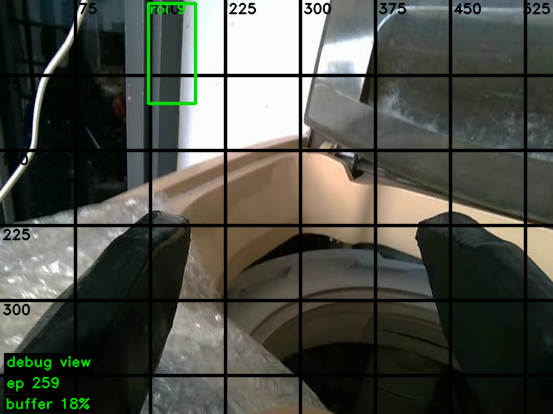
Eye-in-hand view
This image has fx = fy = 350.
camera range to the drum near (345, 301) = 0.380 m
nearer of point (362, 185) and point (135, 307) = point (135, 307)
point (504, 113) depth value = 0.318 m
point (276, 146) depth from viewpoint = 0.371 m
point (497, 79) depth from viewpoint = 0.316 m
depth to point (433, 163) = 0.341 m
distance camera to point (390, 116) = 0.358 m
